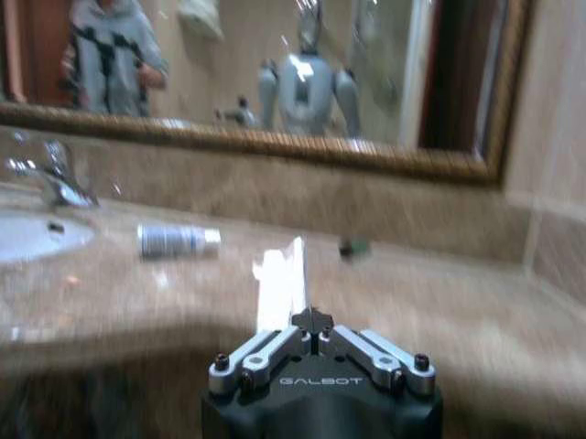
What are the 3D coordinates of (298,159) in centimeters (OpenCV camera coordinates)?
(1.0, -11.9, 71.9)

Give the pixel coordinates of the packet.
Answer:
(278, 286)

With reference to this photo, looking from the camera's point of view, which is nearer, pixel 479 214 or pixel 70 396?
pixel 70 396

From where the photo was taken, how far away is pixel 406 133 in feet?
2.258

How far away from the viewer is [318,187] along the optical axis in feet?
2.362

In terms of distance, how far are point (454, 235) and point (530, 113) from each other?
0.812 ft

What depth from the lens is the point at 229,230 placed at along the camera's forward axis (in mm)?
708

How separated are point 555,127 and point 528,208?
13.8 cm

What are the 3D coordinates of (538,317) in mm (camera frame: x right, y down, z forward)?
(393, 111, 475)

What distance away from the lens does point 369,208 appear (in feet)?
2.318

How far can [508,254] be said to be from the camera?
66.7 cm

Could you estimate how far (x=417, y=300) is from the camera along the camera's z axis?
1.563 feet

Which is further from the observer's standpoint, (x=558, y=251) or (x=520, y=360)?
(x=558, y=251)

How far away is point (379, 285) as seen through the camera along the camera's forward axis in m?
0.516

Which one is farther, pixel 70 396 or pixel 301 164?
pixel 301 164

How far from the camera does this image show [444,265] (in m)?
0.645

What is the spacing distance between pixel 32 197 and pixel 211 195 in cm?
47.5

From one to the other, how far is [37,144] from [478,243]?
1092mm
